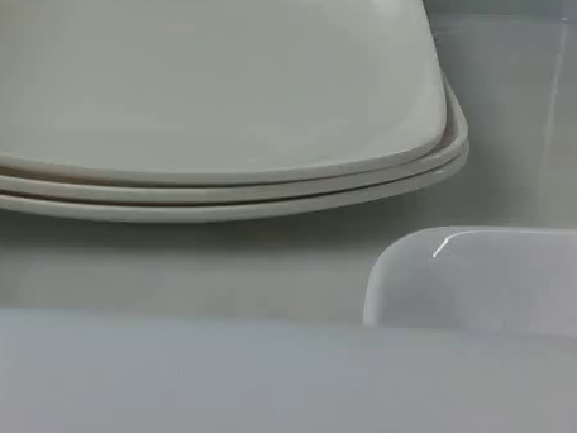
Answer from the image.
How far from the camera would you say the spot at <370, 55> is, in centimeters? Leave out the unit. 51.0
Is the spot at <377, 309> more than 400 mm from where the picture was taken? no
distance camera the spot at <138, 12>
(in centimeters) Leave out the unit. 54.4
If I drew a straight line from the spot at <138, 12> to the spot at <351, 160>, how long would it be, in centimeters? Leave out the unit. 18.9
